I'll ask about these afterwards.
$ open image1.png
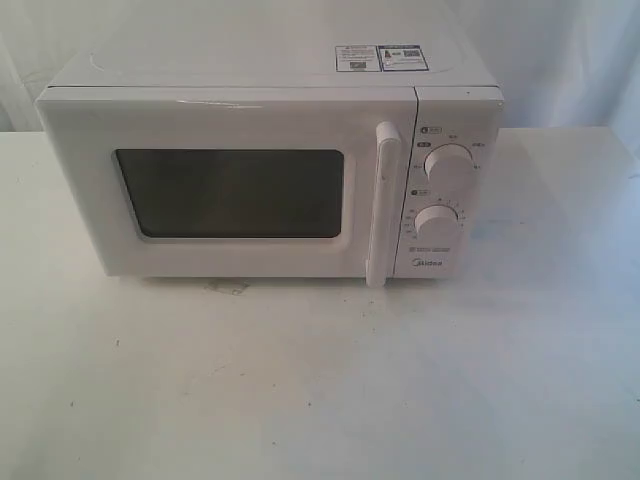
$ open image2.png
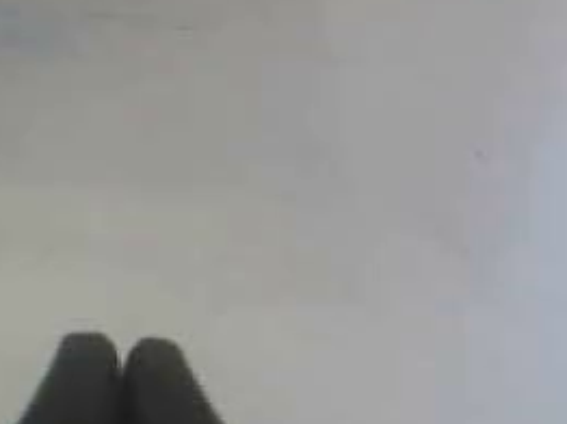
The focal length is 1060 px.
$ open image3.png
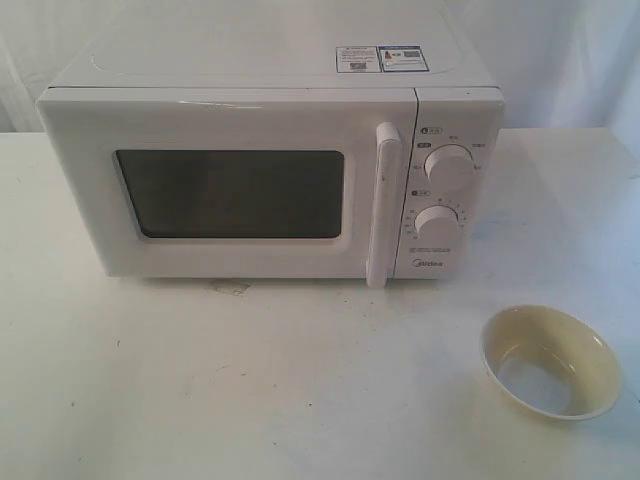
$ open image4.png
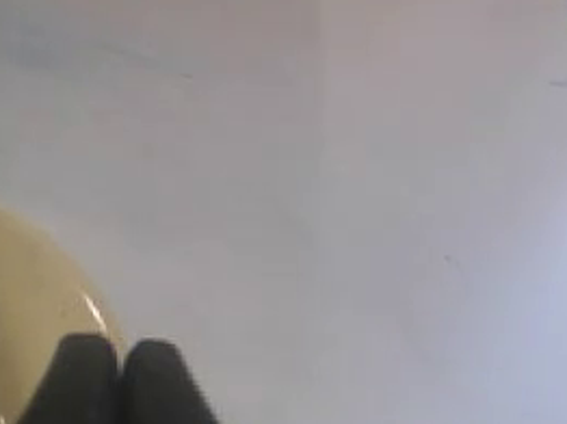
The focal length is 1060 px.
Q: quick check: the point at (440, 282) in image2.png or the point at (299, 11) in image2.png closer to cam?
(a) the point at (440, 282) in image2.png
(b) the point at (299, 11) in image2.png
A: a
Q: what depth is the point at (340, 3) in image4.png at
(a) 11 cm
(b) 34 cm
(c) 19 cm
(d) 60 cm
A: d
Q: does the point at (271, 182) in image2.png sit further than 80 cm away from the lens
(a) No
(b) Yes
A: a
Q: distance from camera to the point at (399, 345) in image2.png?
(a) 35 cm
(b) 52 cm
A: a
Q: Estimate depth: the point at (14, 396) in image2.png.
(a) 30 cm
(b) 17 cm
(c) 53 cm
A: a
